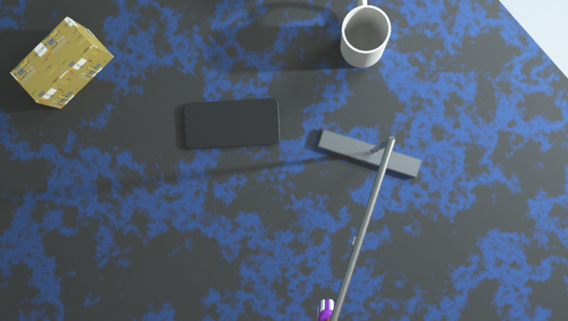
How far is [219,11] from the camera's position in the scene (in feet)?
2.745

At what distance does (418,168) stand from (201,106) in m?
0.357

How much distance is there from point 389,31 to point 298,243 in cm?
34.9

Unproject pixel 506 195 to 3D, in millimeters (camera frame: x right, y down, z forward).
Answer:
(341, 54, 787)

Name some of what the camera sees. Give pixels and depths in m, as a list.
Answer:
- box (61,64): 0.781 m
- phone (232,123): 0.821 m

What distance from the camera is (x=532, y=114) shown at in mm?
787

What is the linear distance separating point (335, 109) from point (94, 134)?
15.73 inches

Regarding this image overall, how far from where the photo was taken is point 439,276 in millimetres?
792

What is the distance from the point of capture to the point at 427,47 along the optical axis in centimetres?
80.5

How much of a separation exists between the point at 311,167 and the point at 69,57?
0.408m

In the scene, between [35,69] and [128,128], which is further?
[128,128]

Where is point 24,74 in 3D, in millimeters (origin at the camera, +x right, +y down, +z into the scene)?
(-398, -132, 786)

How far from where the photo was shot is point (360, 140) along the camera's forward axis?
79.9cm

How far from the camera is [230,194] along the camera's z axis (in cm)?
82.6

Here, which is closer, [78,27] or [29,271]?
[78,27]

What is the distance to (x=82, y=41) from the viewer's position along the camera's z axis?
77.9 cm

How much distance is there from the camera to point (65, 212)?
0.850 meters
